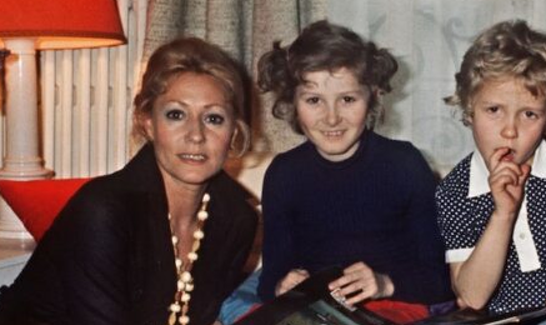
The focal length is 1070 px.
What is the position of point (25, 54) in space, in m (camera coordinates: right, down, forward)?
(-0.61, -0.27, 2.69)

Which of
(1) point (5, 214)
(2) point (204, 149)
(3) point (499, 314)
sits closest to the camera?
(3) point (499, 314)

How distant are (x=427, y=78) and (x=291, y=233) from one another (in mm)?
820

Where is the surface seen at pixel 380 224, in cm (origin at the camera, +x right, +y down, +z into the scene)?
(21, 12, 207)

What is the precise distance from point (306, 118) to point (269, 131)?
77 cm

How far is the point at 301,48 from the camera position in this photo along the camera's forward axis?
2.09 meters

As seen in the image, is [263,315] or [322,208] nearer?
[263,315]

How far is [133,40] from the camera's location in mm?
3029

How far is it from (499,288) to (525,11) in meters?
1.01

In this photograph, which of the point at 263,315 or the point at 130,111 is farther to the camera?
the point at 130,111

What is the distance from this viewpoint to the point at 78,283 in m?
1.84

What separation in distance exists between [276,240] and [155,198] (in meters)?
0.30

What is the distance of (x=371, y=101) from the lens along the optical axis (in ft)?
6.92

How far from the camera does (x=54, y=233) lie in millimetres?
1936

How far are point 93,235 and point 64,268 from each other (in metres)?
0.08

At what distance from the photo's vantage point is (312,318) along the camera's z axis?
1784 mm

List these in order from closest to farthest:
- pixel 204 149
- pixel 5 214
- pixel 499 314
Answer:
pixel 499 314 → pixel 204 149 → pixel 5 214

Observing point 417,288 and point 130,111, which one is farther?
point 130,111

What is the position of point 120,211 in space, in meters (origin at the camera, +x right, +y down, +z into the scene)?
(-0.26, 0.08, 1.87)

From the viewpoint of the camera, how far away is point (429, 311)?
2.00 m

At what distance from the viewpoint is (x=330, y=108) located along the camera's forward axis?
2.06m

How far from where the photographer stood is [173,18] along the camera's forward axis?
9.51 feet

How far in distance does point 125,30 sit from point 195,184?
114 centimetres
